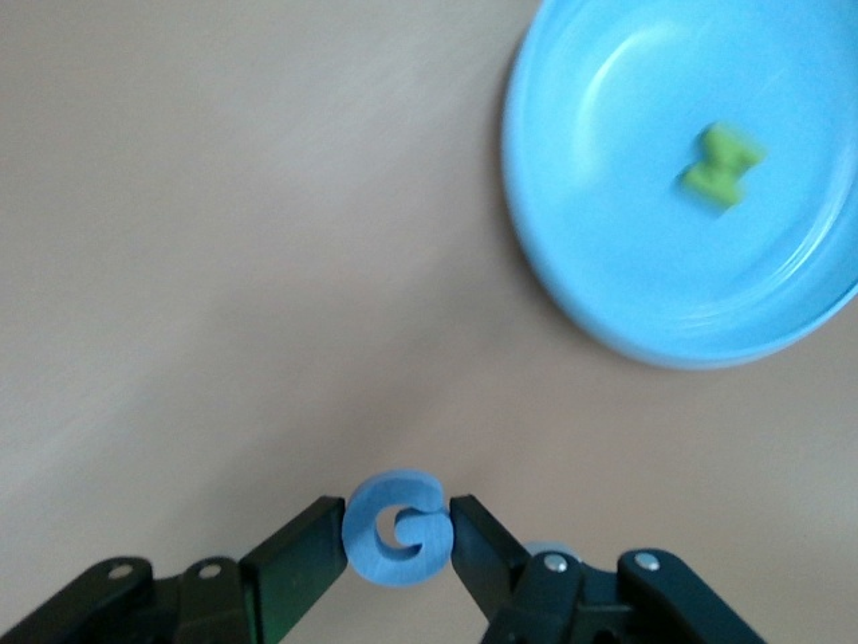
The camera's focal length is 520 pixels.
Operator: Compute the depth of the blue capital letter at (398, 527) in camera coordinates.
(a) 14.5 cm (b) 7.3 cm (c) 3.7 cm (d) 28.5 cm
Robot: a
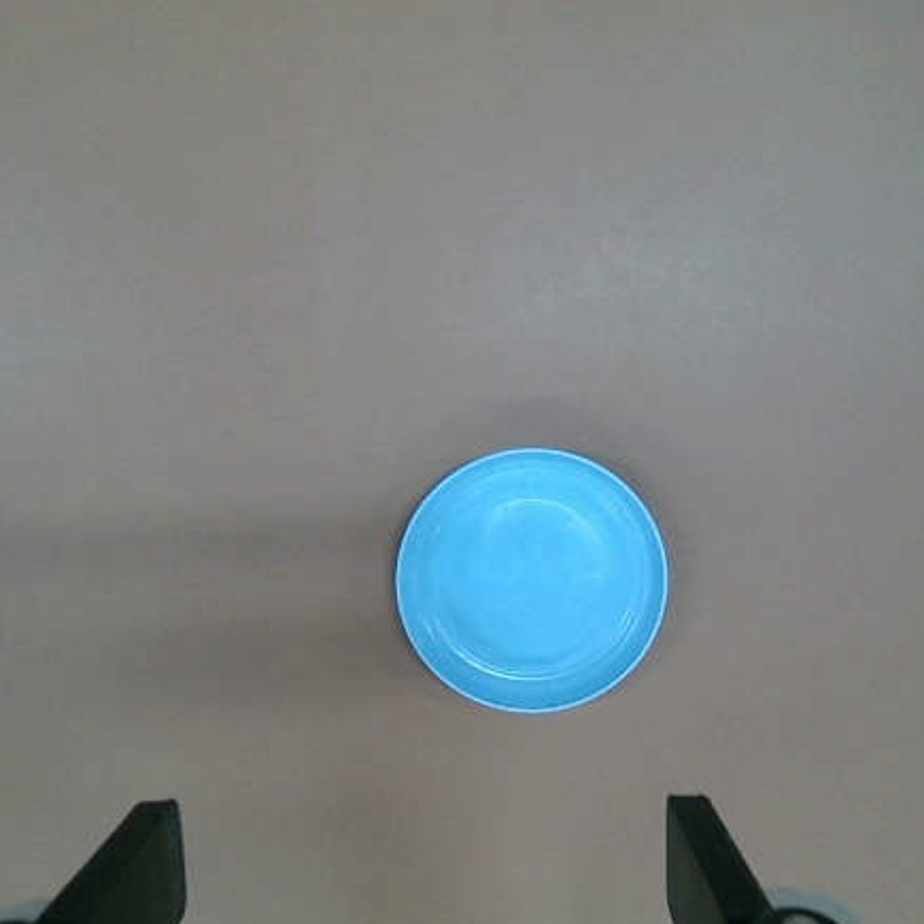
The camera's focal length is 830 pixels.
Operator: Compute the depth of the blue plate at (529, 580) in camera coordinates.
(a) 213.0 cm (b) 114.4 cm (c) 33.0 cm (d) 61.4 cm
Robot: d
